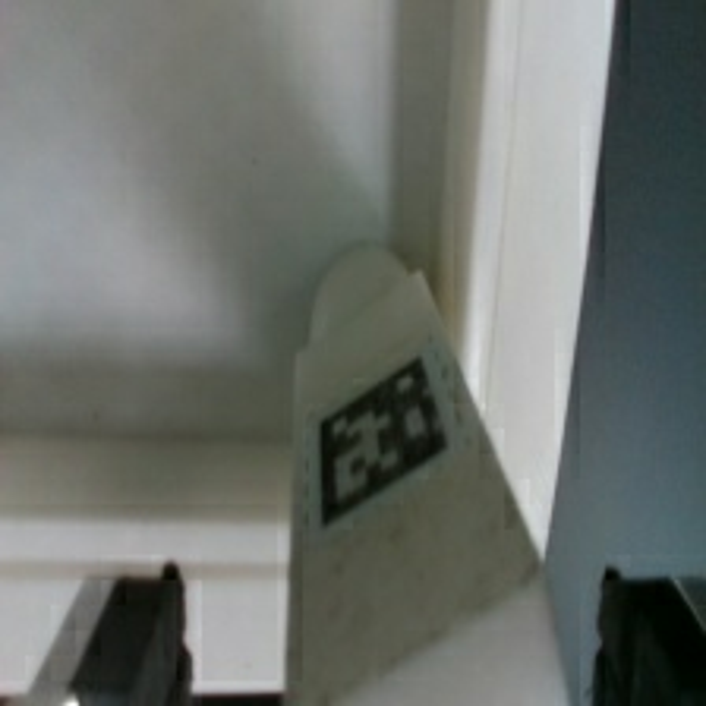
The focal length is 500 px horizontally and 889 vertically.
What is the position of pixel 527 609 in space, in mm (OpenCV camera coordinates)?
(22, 19, 63)

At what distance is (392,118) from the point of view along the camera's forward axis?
128mm

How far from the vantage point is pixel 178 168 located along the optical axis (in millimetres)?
125

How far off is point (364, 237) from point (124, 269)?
62 millimetres

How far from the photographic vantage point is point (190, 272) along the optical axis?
0.428ft

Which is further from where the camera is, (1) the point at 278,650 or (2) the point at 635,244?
(2) the point at 635,244

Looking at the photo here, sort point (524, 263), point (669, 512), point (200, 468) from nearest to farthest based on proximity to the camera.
point (524, 263)
point (200, 468)
point (669, 512)

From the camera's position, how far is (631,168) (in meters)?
0.14

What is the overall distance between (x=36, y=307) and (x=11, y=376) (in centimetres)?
1.3

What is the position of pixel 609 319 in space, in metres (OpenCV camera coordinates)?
(0.077, -0.005, 0.153)

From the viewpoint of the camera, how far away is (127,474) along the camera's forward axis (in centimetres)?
13.6

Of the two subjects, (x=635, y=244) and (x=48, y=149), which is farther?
(x=635, y=244)

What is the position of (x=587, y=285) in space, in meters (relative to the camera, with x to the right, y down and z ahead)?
(0.069, -0.011, 0.150)

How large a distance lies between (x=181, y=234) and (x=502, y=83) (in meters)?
0.08

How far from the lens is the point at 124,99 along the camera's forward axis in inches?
4.76

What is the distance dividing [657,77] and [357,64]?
0.09 metres

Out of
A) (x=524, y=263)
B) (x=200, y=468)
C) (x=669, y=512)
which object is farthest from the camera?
(x=669, y=512)

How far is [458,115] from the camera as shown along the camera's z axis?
0.378 ft

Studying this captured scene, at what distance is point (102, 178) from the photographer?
4.86 inches

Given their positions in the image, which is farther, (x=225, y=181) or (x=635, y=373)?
(x=635, y=373)

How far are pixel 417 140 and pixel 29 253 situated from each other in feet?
0.33

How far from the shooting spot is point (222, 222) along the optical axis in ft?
0.42
